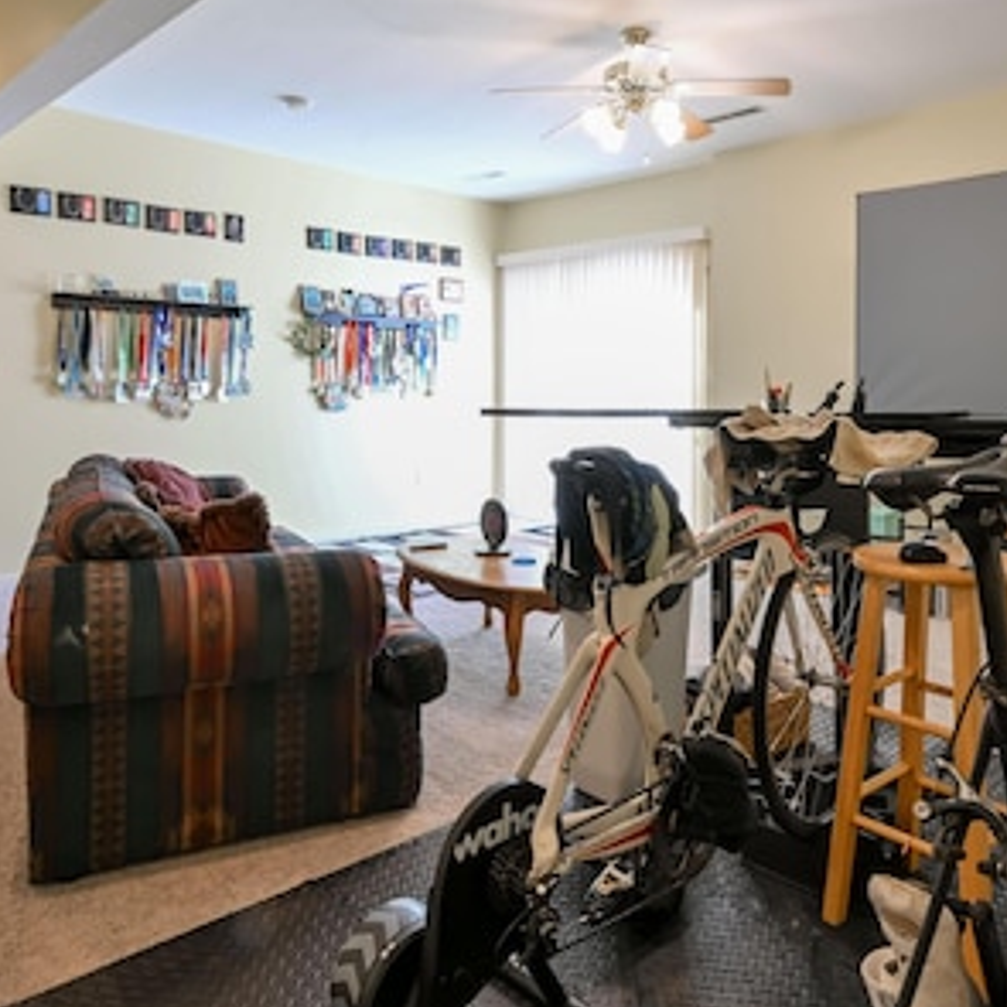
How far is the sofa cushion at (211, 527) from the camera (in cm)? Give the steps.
Opposite edges: (173, 533), (270, 517)
Physical size: about 27.4 cm
Size in pixels = sqrt((270 - 173)^2 + (533 - 517)^2) = 98 px
Focal length: about 870 px
Depth = focal length * physical size / size in pixels = 870 * 27.4 / 98 = 243.2 cm
